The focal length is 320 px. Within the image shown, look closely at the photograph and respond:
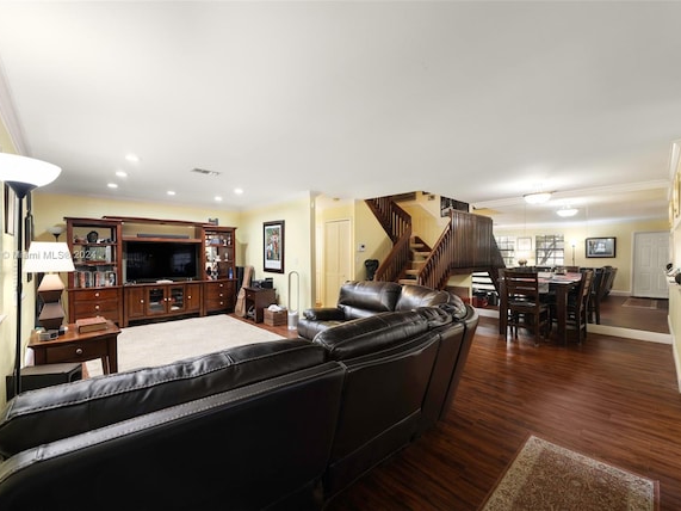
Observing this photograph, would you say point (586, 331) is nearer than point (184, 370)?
No

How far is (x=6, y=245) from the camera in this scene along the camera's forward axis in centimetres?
238

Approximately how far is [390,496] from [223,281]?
566 centimetres

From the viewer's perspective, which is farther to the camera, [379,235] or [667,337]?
[379,235]

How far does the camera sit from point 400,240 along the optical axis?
6853mm

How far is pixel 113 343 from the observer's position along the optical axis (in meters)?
2.67

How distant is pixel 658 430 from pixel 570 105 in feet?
8.10

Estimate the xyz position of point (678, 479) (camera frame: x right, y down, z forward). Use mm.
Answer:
(1952, 1298, 1930)

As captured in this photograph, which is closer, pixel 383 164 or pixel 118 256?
pixel 383 164

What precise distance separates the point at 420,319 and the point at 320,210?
5.37m

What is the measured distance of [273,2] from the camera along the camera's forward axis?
1356 mm

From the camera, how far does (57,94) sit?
208cm

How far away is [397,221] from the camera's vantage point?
7419 mm

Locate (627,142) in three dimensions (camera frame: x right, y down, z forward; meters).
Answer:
(2.73, -1.08, 3.15)

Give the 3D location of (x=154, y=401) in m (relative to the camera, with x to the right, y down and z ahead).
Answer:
(-0.60, 0.47, 0.98)

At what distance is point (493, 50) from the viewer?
173 centimetres

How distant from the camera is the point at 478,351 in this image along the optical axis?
165 inches

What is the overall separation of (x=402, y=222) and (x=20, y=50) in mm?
6713

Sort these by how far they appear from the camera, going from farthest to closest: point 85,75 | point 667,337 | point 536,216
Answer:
point 536,216 > point 667,337 > point 85,75

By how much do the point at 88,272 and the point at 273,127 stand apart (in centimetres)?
465

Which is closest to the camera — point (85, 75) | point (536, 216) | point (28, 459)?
point (28, 459)

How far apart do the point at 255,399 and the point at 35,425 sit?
587 millimetres

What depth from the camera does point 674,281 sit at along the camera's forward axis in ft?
11.8
